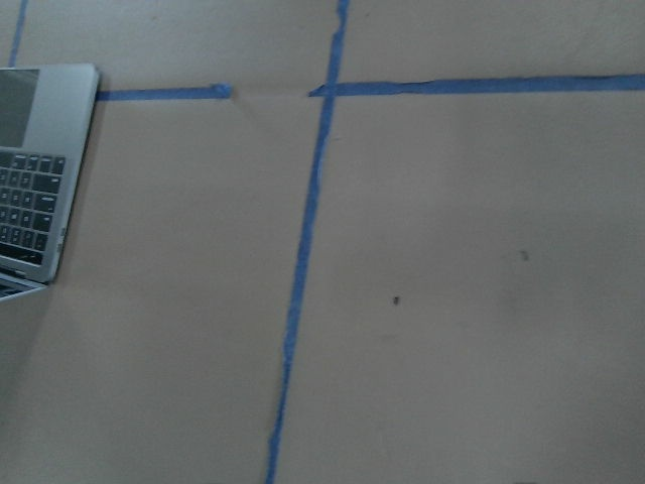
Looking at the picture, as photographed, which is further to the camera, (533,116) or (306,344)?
(306,344)

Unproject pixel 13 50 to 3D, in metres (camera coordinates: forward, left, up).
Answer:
(0.514, 0.344, 0.210)

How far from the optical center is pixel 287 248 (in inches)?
13.43

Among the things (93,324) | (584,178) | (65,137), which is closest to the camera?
(584,178)

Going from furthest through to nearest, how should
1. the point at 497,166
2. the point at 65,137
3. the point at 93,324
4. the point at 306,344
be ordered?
the point at 65,137
the point at 93,324
the point at 306,344
the point at 497,166

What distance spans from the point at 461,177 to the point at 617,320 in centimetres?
11.9

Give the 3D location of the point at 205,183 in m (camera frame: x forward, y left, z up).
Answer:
(0.380, 0.097, 0.047)

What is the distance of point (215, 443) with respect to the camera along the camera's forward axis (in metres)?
0.341

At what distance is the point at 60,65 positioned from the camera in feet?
1.518

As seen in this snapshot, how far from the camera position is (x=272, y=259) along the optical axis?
345 millimetres

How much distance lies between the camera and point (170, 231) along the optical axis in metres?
0.387

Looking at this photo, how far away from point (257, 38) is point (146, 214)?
174 millimetres

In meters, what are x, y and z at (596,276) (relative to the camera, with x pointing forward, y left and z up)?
(0.261, -0.153, -0.020)

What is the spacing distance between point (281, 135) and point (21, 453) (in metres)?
0.370

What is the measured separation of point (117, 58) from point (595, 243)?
0.431 meters

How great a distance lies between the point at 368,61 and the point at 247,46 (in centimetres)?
11.0

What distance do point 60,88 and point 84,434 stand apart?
0.325 m

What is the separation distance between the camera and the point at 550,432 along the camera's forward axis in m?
0.259

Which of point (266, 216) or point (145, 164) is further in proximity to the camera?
point (145, 164)

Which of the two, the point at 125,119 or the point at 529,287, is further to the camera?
the point at 125,119

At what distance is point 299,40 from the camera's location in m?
0.363

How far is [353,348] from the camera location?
1.019 ft

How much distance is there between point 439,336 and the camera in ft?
0.951
